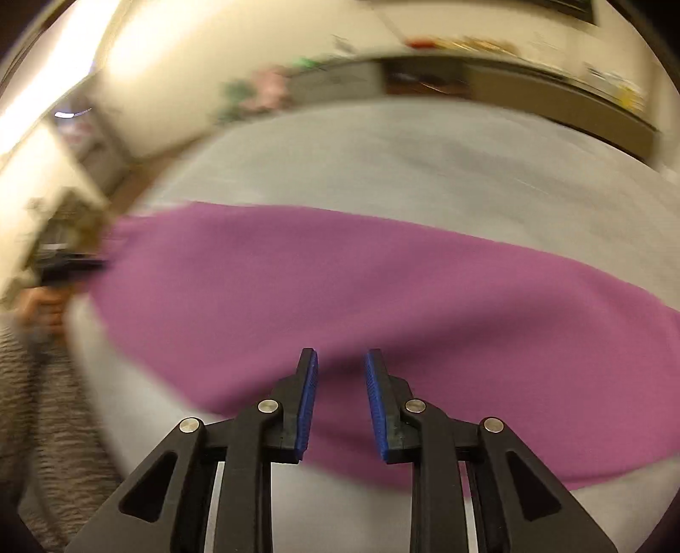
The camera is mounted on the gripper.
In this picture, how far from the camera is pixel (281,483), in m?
~0.145 metres
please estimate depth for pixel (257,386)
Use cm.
~17.0 centimetres
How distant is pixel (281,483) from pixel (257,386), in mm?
~76 millimetres
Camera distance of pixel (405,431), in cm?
~7.2 centimetres
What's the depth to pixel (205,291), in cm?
~24.5 centimetres
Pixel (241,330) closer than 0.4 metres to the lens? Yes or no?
yes
